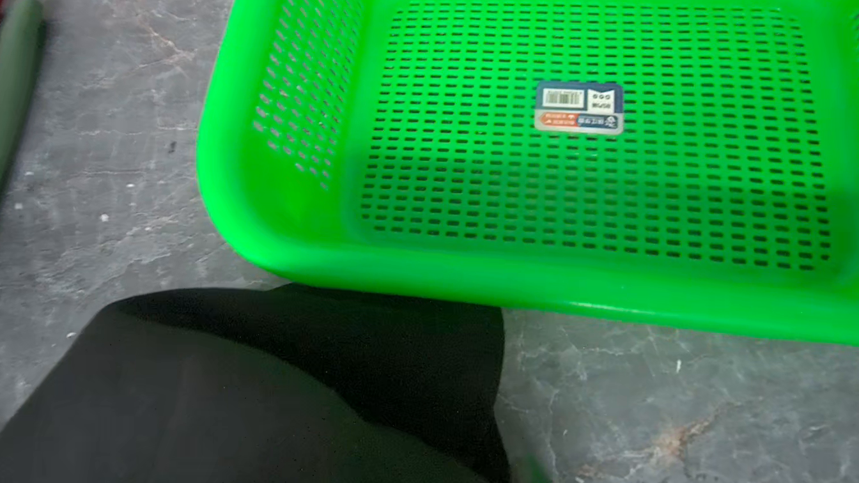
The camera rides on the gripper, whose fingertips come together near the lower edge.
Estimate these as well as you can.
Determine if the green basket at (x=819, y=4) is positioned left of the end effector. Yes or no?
No.
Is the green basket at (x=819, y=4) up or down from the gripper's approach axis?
The gripper should go up.
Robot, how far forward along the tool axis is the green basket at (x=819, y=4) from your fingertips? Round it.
That'd be 23 cm.
